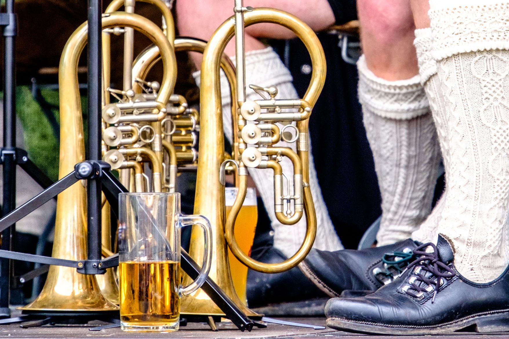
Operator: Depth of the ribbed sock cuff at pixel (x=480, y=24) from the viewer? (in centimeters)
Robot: roughly 182.4 cm
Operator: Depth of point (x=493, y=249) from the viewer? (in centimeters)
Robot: roughly 186.1 cm
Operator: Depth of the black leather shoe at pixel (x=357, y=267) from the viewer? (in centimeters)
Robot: roughly 215.8 cm
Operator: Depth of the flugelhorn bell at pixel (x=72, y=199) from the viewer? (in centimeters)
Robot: roughly 194.3 cm
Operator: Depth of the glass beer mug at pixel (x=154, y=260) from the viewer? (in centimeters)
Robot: roughly 174.2 cm
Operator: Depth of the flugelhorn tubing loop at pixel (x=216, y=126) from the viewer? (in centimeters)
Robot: roughly 191.5 cm
